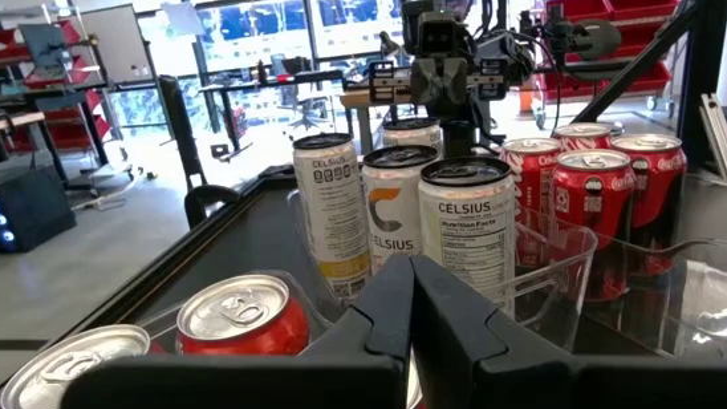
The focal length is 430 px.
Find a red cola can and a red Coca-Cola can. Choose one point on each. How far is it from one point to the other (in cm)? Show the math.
Red cola can: at (594, 175), depth ≈ 35.5 cm
Red Coca-Cola can: at (243, 318), depth ≈ 23.0 cm
Gap across the image ≈ 26.8 cm
Depth gap = 35.5 − 23.0 = 12.5 cm
Total distance = √(gap across the image² + depth gap²) = √(26.8² + 12.5²) = 29.6 cm
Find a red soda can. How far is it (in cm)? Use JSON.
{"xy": [35, 389], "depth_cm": 18.5}
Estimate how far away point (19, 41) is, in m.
3.303
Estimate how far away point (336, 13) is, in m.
4.074
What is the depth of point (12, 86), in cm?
329.1
